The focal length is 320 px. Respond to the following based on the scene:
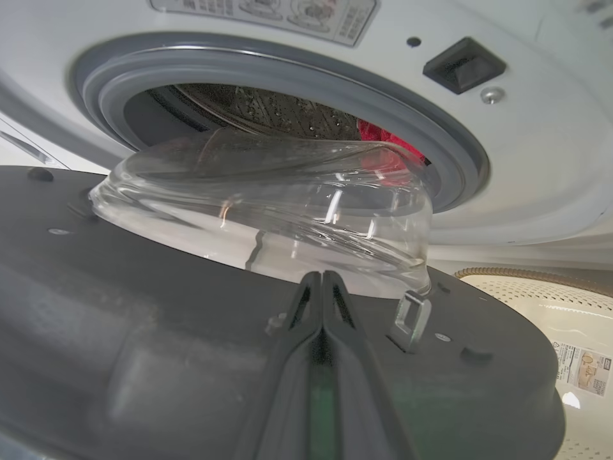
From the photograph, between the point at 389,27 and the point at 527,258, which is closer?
the point at 389,27

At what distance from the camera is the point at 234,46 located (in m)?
0.137

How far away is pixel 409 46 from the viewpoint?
115 mm

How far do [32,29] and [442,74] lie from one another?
0.198 meters

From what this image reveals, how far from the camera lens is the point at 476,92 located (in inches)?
5.09

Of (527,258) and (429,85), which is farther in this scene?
(527,258)

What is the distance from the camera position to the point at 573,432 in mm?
421

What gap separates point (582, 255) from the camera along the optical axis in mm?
318

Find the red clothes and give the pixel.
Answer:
(389, 138)

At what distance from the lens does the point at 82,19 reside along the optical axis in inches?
5.44

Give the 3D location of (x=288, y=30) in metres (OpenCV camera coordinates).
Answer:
(-0.007, -0.079, 0.123)

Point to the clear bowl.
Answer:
[287, 211]

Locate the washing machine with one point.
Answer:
[542,159]

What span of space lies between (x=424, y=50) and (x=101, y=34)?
0.489 ft

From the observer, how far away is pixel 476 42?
0.105 m

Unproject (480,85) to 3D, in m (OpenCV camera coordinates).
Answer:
(0.071, -0.059, 0.124)

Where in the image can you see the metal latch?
[411,316]

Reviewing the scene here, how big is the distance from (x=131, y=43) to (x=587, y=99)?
20.1cm

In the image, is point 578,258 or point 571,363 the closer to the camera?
point 578,258

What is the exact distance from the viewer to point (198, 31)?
0.133 meters

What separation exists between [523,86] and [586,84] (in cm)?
2.0
